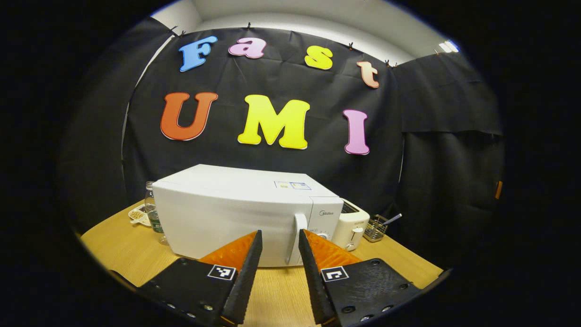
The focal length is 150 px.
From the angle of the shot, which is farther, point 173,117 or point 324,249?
point 173,117

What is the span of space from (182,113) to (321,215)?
30.31 inches

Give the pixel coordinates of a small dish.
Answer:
(136,213)

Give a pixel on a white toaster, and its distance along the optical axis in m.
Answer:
(351, 224), 0.361 m

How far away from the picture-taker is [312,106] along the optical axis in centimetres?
74.4

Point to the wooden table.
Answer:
(121, 252)

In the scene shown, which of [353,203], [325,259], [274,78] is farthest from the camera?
[353,203]

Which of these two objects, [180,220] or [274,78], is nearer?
[180,220]

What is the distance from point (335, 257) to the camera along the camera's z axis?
0.085m

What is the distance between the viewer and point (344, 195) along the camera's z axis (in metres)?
0.772

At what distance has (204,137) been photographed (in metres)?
0.621

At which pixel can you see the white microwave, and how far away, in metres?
(230,214), 0.244 metres

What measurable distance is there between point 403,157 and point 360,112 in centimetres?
46.6

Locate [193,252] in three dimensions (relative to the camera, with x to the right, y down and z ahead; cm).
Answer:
(-22.8, 24.1, 24.2)

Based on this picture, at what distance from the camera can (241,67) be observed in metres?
0.639

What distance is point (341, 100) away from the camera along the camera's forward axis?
758 millimetres

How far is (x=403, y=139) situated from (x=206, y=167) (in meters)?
1.148

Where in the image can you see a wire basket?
(377,226)

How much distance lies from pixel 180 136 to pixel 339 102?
2.804ft

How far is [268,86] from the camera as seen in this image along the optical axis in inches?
27.21

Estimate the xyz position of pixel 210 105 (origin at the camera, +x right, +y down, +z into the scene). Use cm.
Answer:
(-38.7, -32.2, 61.7)

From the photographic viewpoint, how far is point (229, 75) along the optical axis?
629 millimetres
